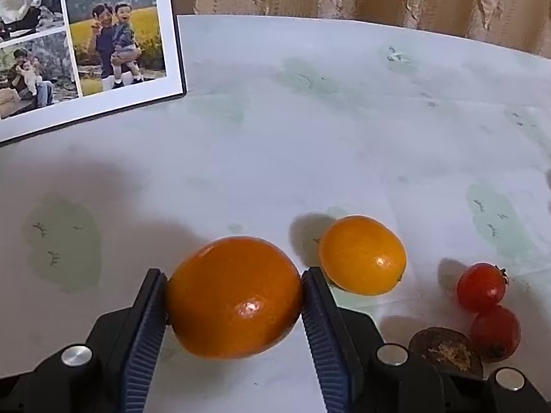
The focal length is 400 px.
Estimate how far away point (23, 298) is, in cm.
18.2
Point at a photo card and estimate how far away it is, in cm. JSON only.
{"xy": [2, 51], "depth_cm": 24.3}
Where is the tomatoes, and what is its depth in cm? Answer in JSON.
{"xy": [481, 285], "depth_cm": 17.4}
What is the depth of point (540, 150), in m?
0.292
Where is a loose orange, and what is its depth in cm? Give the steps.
Pixel: (362, 255)
Edge pixels: (344, 291), (379, 222)
Size in pixels = sqrt((379 - 344)^2 + (291 - 222)^2) = 77 px
Actual size: about 3.7 cm
Depth = focal length * actual size / size in pixels = 400 * 3.7 / 77 = 19.2 cm
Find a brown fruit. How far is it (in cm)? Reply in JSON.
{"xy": [444, 351], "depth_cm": 14.6}
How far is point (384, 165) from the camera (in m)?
0.267
